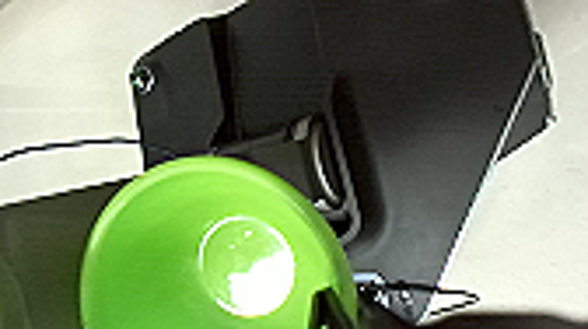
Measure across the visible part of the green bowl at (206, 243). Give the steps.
Real size ≈ 12.1 cm
Opposite edges: (89, 243), (337, 243)
Size in the image = 337 - 89 = 248 px
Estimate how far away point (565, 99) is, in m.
0.549
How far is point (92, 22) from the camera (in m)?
1.070
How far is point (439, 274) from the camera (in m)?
0.369
